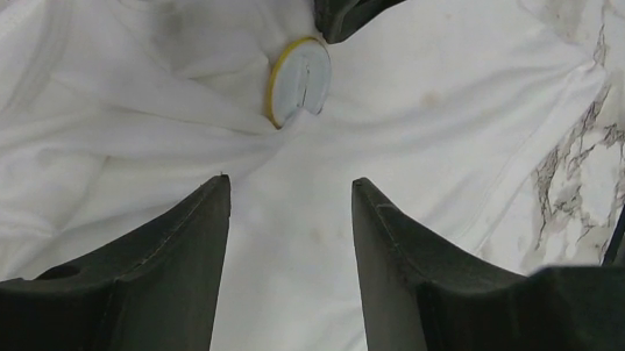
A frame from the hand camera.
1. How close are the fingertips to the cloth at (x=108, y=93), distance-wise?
9.3 centimeters
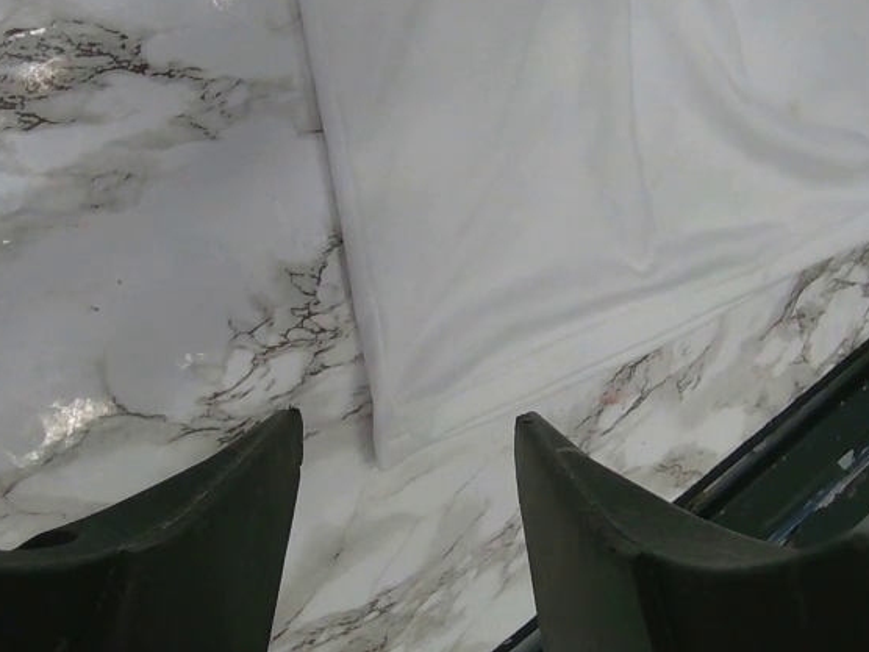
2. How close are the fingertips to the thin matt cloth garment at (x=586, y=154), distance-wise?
14.4 centimeters
